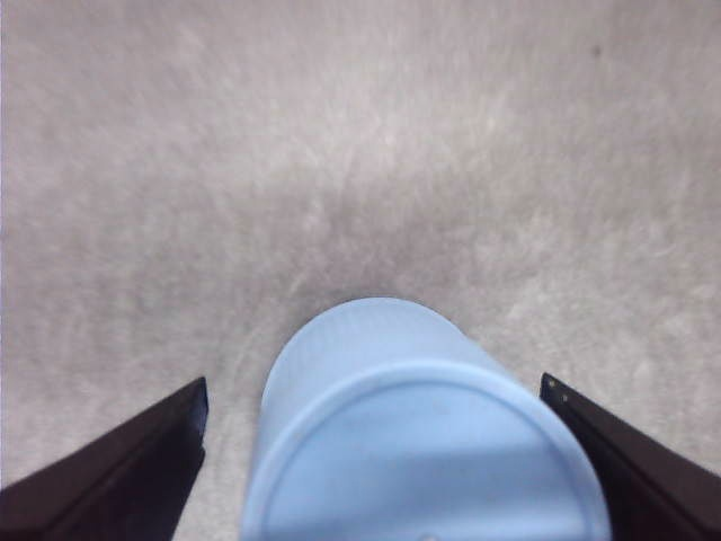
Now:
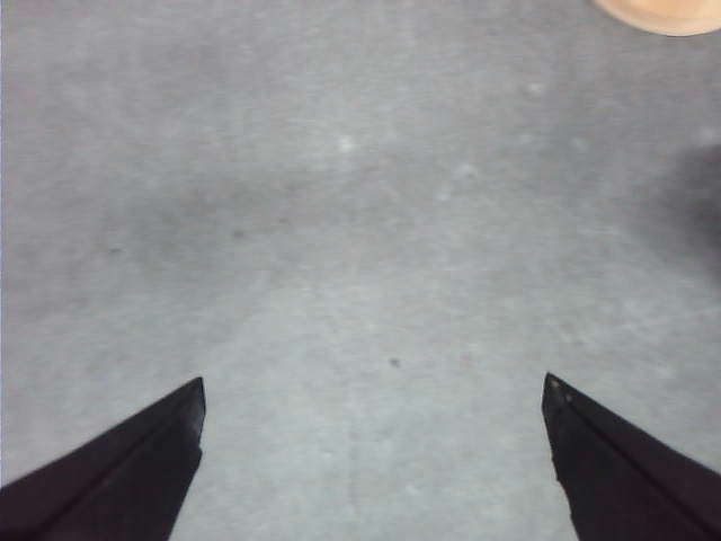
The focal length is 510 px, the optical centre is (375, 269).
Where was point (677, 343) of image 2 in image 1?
out of view
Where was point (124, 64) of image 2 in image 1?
hidden
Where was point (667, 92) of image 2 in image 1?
out of view
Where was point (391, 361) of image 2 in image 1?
out of view
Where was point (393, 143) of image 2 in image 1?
out of view
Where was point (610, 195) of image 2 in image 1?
out of view
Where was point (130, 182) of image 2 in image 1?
out of view
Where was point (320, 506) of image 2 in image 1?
out of view
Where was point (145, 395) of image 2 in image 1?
out of view
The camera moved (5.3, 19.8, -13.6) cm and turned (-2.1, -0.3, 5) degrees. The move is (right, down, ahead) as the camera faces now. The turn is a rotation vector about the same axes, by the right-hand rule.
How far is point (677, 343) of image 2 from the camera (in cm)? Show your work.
Same point in image 1: out of view, so can't triangulate
Estimated depth ~ 31.8 cm
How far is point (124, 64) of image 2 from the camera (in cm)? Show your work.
Same point in image 1: hidden, so can't triangulate
Estimated depth ~ 31.8 cm
